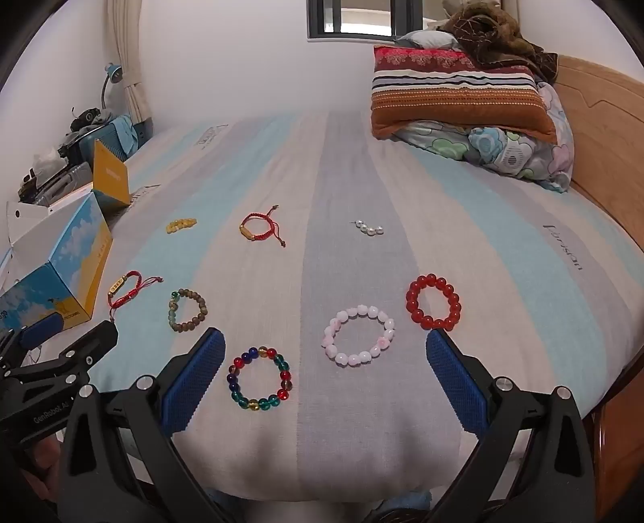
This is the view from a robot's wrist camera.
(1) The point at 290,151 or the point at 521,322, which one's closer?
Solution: It looks like the point at 521,322 is nearer.
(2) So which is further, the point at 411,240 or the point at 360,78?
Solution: Probably the point at 360,78.
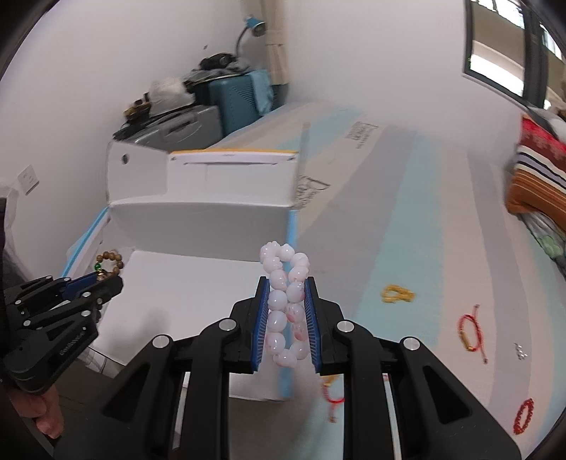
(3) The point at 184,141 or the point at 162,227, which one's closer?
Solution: It looks like the point at 162,227 is nearer.
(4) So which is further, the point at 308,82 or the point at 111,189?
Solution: Probably the point at 308,82.
